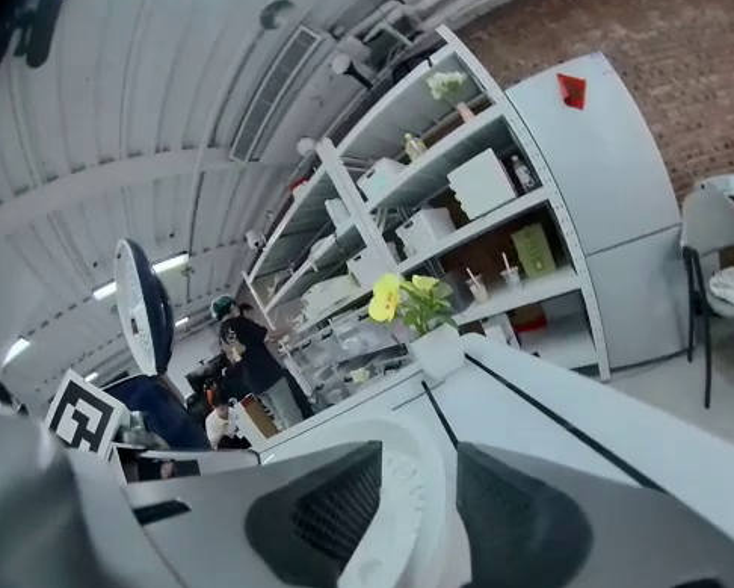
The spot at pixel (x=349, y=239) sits 178 centimetres from the camera.
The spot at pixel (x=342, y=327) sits 175 centimetres from the camera.
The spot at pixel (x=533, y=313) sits 136 centimetres from the camera.
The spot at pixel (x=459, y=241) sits 110 centimetres from the camera.
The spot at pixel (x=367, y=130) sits 127 centimetres from the camera.
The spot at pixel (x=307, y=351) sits 217 centimetres from the camera.
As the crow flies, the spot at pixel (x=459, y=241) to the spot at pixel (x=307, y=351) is 170 centimetres.
